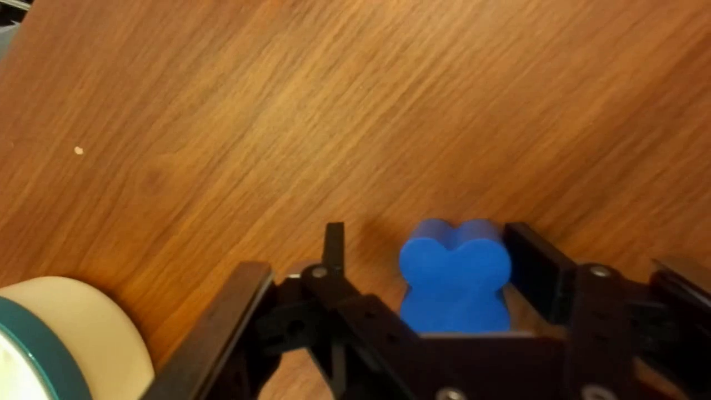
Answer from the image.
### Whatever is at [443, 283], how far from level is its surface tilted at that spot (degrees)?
2 deg

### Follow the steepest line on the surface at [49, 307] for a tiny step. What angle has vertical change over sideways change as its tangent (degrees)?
84 deg

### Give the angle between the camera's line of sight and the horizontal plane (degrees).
75 deg

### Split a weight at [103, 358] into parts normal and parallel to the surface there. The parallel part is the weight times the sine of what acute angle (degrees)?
83 deg

